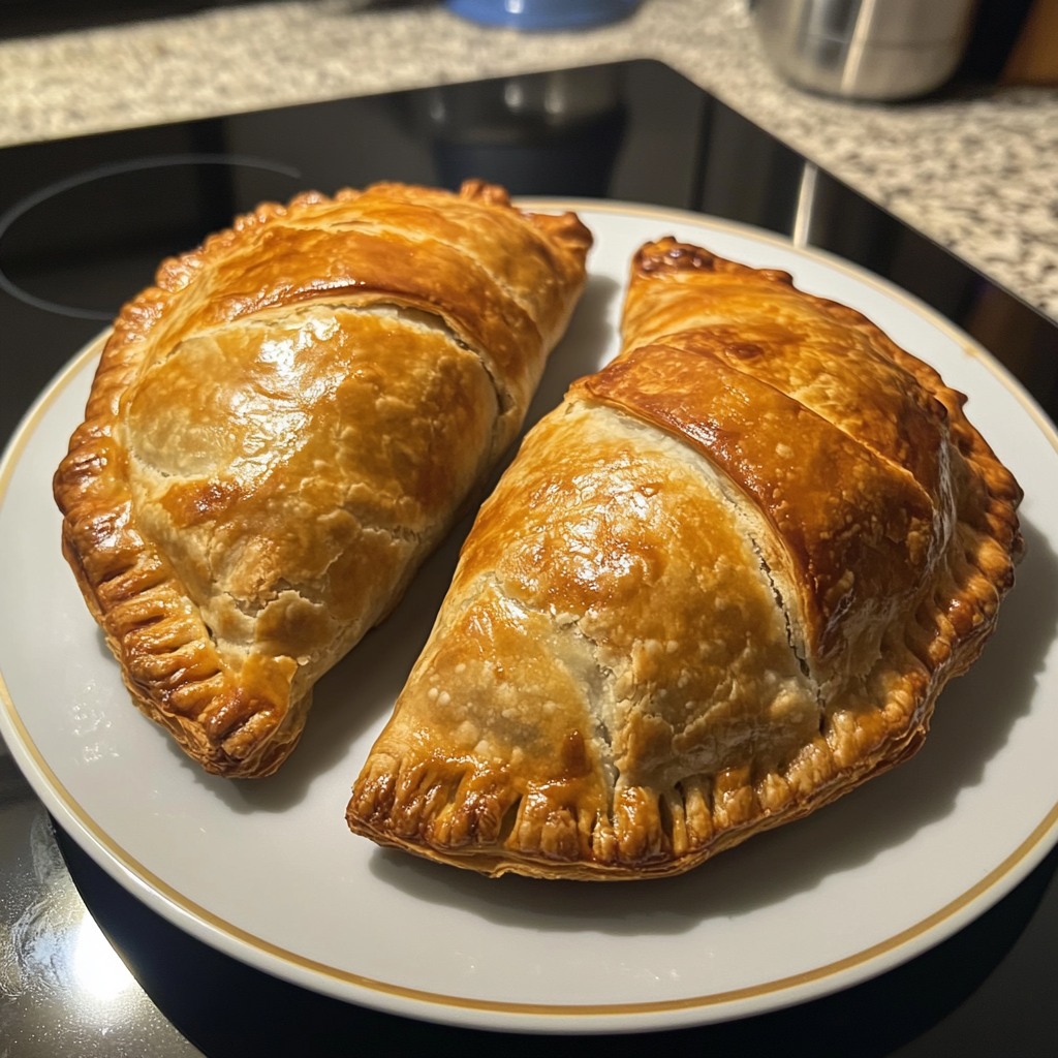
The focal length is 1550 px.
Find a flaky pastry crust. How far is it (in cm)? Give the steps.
Pixel: (696, 593)
Edges: (437, 858), (919, 361)
Size in pixels = sqrt((919 - 437)**2 + (858 - 361)**2) = 692 px
True size ~ 15.0 cm
Distance = focal length * true size / size in pixels = 1550 * 15.0 / 692 = 33.6 cm
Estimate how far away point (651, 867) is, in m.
0.320
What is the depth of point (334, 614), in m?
0.358
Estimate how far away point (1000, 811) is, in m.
0.331
